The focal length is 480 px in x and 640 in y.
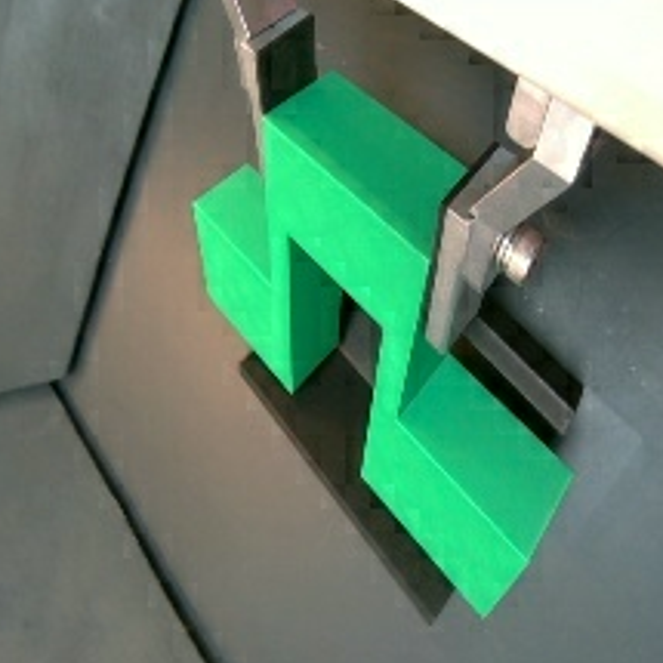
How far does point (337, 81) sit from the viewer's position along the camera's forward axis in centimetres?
15.6

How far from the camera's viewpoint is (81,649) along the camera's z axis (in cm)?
29.6

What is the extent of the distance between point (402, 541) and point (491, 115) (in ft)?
0.457

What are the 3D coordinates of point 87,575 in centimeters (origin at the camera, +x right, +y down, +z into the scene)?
(-16.0, 12.0, 31.4)

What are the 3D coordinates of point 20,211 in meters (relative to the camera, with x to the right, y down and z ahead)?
(-0.202, -0.059, 0.311)

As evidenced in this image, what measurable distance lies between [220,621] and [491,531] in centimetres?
21.1

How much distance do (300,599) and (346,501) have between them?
8.7 centimetres

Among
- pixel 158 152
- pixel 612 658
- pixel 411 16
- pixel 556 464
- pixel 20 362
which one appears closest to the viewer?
pixel 556 464

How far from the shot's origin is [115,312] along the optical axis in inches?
13.22

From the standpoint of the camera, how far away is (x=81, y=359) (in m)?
0.358

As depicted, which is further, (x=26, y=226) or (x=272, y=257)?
(x=26, y=226)

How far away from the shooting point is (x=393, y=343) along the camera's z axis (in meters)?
0.144

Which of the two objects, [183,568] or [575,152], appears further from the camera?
[183,568]

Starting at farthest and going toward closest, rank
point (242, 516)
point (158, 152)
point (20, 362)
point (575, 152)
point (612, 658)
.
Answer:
1. point (20, 362)
2. point (158, 152)
3. point (242, 516)
4. point (612, 658)
5. point (575, 152)

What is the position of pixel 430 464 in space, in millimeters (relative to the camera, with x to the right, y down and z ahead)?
(32, 33, 157)

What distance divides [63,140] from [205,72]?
97 millimetres

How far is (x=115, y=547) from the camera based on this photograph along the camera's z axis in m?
0.322

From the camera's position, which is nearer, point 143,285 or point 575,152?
point 575,152

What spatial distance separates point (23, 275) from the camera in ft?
1.069

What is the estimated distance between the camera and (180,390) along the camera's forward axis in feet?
1.003

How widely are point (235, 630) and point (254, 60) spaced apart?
25.0 centimetres

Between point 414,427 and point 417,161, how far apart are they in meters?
0.065

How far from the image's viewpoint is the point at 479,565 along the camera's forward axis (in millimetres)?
159
